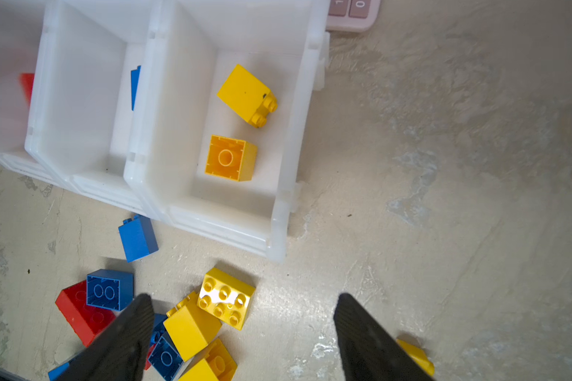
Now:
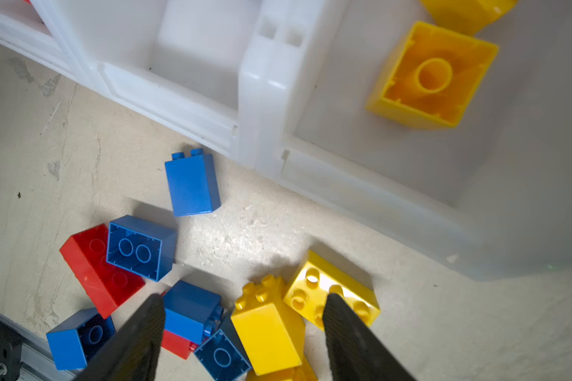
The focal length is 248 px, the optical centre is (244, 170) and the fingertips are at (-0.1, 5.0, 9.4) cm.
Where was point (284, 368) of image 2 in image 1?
[198, 351]
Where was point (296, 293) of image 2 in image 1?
[203, 297]
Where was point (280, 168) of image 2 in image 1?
[170, 218]
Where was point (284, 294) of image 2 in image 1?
[197, 300]
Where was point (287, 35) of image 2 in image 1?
[138, 159]
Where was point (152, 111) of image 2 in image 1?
[104, 197]
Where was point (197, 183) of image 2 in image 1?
[139, 236]
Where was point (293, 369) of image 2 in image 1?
[203, 350]
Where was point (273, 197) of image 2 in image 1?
[188, 237]
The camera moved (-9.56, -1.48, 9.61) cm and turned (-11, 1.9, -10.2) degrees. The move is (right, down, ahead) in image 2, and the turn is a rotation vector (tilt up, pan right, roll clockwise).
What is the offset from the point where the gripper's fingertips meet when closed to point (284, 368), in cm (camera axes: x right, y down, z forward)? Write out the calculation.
Same point in image 1: (198, 351)
Lens distortion: small
Without the rotation = (198, 351) rotated by (11, -1.9, 10.2) degrees = (170, 277)
Parallax in x = 170 - 284 = -114 px
Pixels from centre = 170 - 244 = -74 px
Depth = (focal length · move right - pixels from centre · move ahead) / parallax = (248 · (-9.56) - (-74) · 9.61) / (-114) = (-2370.88 - (-711.14)) / (-114) = -1659.74 / (-114) = 14.6 cm
Right of the camera ≈ 2.4 cm
Down from the camera ≈ 10.9 cm
Offset = (right, down, depth) - fingertips = (2.4, 10.9, 14.6) - (-0.1, 5.0, 9.4) = (2.5, 5.9, 5.2) cm
Between the fingers? no
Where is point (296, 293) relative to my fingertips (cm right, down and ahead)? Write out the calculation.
Same point in image 1: (203, 297)
Lens distortion: small
Without the rotation = (203, 297) rotated by (11, -1.9, 10.2) degrees = (181, 233)
Parallax in x = 181 - 296 = -115 px
Pixels from centre = 181 - 244 = -63 px
Depth = (focal length · move right - pixels from centre · move ahead) / parallax = (248 · (-9.56) - (-63) · 9.61) / (-115) = (-2370.88 - (-605.43)) / (-115) = -1765.45 / (-115) = 15.4 cm
Right of the camera ≈ 3.2 cm
Down from the camera ≈ 7.1 cm
Offset = (right, down, depth) - fingertips = (3.2, 7.1, 15.4) - (-0.1, 5.0, 9.4) = (3.3, 2.1, 6.0) cm
Between the fingers? no
